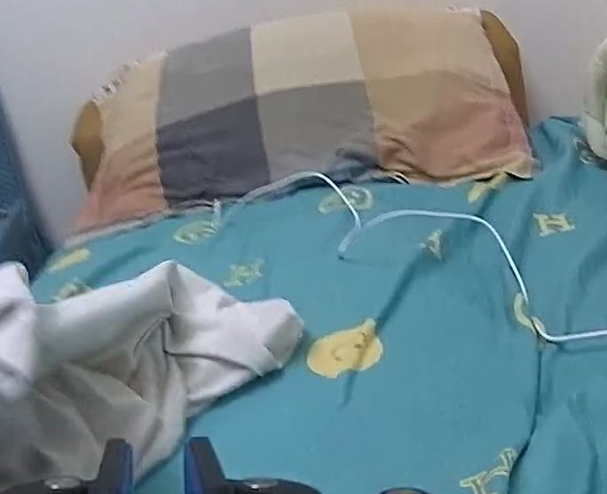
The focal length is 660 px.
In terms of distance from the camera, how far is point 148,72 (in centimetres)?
113.7

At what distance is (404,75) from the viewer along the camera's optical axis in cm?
102.9

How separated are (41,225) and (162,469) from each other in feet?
3.743

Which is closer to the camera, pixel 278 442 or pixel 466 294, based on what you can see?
pixel 278 442

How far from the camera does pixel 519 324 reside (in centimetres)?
53.1

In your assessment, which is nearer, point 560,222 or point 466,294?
point 466,294

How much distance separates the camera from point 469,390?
17.99 inches

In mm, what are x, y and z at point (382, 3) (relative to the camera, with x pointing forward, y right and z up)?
(1233, 170, 474)

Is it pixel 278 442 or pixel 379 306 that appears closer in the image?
pixel 278 442

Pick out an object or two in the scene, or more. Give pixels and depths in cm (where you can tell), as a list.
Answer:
- checked pillow (307,100): 102.9 cm
- teal bedsheet (408,386): 47.0 cm
- thin white cable (515,270)
- white garment (106,341)

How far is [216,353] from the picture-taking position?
49.0 cm

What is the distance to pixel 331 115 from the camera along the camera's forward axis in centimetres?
101.0

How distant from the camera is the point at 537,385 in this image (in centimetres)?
44.8

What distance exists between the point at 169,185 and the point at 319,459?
0.679 meters

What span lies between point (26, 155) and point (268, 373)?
1.076 meters

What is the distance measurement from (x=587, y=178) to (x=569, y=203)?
81mm

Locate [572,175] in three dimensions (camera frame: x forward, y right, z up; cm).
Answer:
(79.2, 34.8, 9.4)

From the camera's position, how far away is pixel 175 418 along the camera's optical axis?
0.439 meters
